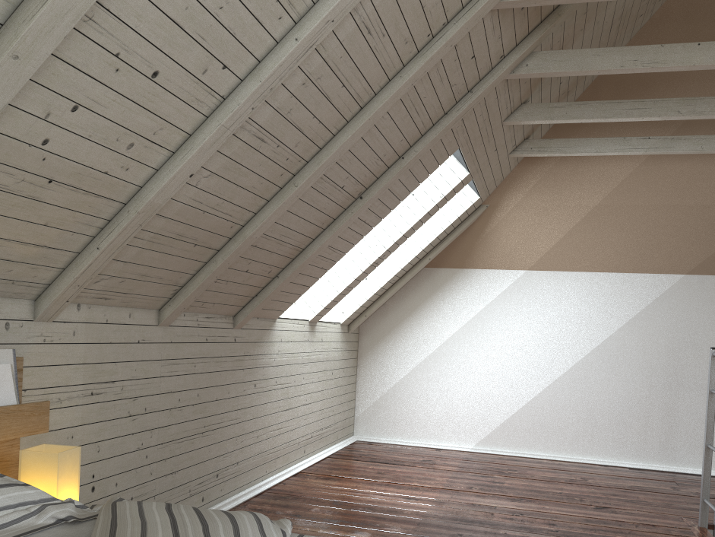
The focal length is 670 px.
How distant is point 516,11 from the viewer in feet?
8.12

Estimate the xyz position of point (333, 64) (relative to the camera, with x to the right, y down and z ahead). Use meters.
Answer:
(-0.07, -0.55, 1.91)

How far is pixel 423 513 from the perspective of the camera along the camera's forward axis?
2.93 metres

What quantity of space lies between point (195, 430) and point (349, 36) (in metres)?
1.59

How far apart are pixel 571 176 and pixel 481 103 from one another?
1528mm

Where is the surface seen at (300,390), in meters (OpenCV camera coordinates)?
(-0.33, 0.70, 3.76)

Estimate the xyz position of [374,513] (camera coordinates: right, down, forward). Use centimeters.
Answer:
(8, 109, 289)

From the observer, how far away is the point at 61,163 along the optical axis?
57.7 inches

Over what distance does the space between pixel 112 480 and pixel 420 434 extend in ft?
9.74

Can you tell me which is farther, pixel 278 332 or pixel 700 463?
pixel 700 463

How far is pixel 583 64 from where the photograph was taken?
8.95 ft

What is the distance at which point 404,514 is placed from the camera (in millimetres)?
2901

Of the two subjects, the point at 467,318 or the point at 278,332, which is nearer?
the point at 278,332

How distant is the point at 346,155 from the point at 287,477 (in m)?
1.87

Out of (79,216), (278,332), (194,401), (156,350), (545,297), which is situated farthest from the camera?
(545,297)

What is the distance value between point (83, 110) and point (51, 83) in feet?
0.37

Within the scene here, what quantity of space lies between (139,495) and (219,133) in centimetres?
130

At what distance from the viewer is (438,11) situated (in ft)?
6.86

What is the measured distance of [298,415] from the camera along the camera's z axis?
3.73 m

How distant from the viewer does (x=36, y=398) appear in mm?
1784

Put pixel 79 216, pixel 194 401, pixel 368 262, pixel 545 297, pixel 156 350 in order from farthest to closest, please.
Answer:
pixel 545 297 > pixel 368 262 > pixel 194 401 > pixel 156 350 > pixel 79 216

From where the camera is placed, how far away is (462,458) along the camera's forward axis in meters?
4.33

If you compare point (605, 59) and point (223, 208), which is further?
point (605, 59)
